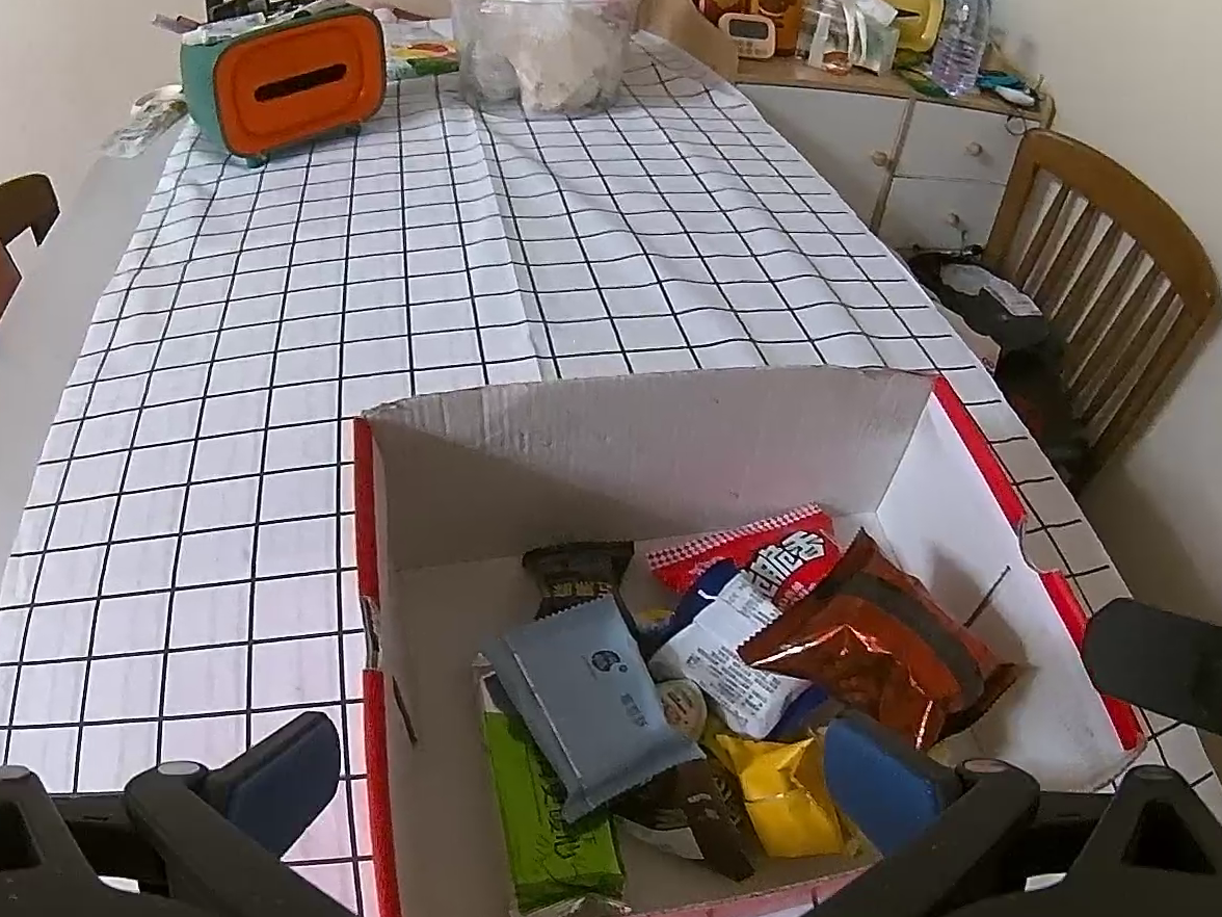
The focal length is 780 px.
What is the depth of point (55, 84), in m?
0.838
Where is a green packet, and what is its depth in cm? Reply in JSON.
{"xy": [565, 870], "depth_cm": 28.5}
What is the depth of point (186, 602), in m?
0.375
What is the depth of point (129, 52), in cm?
85.1
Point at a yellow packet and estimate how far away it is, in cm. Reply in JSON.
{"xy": [790, 810], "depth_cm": 27.6}
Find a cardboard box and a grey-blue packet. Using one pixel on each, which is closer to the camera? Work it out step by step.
Cardboard box: pixel (467, 481), depth ≈ 35.7 cm
Grey-blue packet: pixel (577, 678), depth ≈ 31.6 cm
Comparison: 31.6 < 35.7
Answer: grey-blue packet
